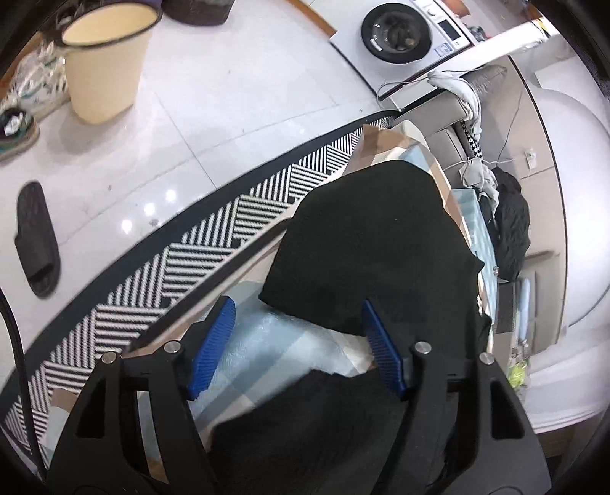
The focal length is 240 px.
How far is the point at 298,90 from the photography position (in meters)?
1.100

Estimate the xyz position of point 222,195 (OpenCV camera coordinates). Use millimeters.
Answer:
(-237, -145, 697)

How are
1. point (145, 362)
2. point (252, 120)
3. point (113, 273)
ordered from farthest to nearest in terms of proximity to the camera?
point (252, 120)
point (113, 273)
point (145, 362)

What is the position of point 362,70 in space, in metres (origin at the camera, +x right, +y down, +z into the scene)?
(0.526, -1.421, 1.534)

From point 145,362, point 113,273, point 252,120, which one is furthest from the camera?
point 252,120

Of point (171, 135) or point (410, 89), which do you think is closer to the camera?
point (171, 135)

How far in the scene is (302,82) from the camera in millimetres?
1140

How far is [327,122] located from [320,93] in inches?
9.52

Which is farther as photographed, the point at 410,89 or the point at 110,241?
the point at 410,89

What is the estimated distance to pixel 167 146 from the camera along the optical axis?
646mm

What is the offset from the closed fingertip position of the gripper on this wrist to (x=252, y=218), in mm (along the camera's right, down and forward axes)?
(-146, -108, 608)

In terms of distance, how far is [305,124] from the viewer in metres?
1.061

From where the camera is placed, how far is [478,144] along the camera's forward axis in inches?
53.51

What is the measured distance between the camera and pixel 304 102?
3.609 ft

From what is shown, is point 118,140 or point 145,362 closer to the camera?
point 145,362

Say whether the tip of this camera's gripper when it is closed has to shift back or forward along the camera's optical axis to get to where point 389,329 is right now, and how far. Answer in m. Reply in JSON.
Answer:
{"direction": "back", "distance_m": 0.045}

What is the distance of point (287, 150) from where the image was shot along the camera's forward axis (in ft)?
3.130

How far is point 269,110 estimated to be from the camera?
3.091 ft

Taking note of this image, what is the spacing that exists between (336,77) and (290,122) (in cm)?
78.5

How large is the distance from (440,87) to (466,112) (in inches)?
9.42

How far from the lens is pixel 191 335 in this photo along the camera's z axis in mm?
78

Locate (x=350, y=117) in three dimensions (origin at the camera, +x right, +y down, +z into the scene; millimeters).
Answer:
(320, -780, 1323)

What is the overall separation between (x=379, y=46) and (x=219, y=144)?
1.577 m

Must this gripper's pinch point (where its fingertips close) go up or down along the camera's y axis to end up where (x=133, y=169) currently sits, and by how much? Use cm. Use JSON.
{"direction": "up", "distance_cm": 25.6}

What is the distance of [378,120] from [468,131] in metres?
0.704

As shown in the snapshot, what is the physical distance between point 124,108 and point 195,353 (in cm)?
89.9

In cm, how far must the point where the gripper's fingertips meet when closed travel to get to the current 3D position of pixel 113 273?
56.6
